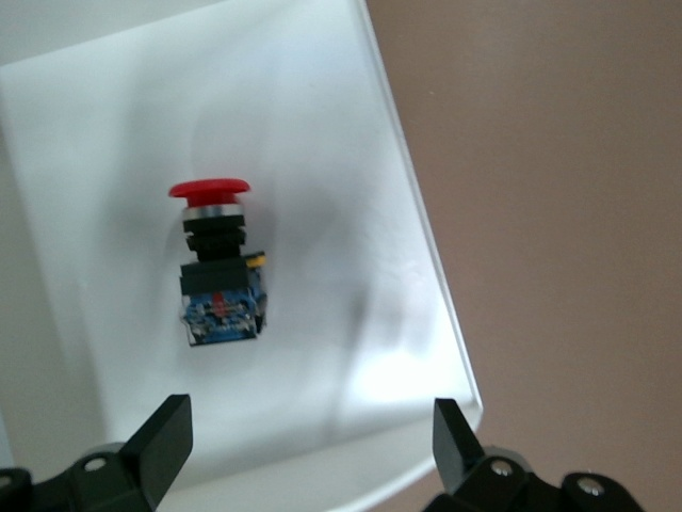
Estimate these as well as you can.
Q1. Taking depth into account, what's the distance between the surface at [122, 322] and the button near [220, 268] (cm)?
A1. The estimated distance from the button near [220, 268] to the surface at [122, 322] is 7.7 centimetres.

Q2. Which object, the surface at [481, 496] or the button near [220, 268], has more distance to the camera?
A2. Of the pair the surface at [481, 496] and the button near [220, 268], the one farther out is the button near [220, 268].

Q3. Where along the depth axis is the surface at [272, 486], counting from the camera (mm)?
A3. The camera sees the surface at [272, 486] at a depth of 220 millimetres.

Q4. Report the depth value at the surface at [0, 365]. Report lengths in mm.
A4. The surface at [0, 365] sits 227 millimetres from the camera.

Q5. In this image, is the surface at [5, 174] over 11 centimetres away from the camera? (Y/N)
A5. Y

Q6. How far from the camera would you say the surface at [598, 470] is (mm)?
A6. Seen from the camera, the surface at [598, 470] lies at a depth of 357 millimetres.

